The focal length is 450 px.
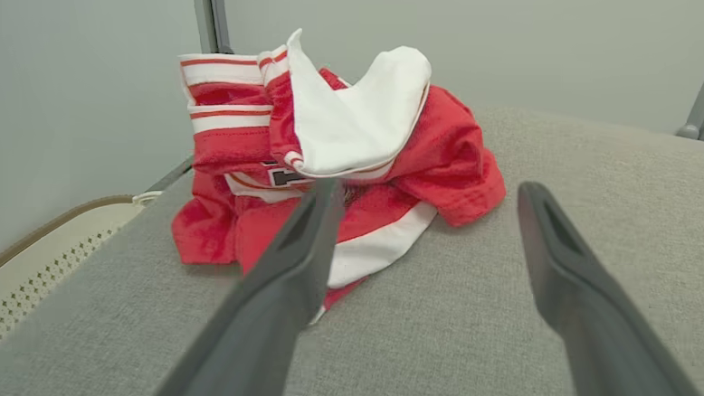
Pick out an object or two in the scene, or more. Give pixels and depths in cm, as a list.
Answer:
- basket [9, 285]: 60.2 cm
- garment [337, 159]: 24.8 cm

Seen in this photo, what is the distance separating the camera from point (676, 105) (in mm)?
736

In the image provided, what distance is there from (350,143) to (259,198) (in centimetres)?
8.4

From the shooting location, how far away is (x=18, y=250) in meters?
0.614

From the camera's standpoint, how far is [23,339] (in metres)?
0.283

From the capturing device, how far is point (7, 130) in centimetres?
57.6

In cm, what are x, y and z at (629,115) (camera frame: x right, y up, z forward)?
(53.4, 15.9, 77.5)

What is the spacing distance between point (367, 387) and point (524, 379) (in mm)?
83

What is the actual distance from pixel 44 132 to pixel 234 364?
0.679 m

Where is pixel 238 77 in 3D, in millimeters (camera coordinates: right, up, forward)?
(-75, 82, 306)

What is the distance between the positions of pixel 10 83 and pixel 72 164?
13.7 cm

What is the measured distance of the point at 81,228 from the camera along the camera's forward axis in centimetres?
67.5

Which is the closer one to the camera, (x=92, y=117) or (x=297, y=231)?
(x=297, y=231)

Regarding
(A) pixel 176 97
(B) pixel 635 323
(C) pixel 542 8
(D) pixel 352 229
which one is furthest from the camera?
(A) pixel 176 97

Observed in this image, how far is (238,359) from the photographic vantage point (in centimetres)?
6.8

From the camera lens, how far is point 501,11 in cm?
75.9

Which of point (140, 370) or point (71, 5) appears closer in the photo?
point (140, 370)

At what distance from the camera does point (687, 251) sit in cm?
28.8
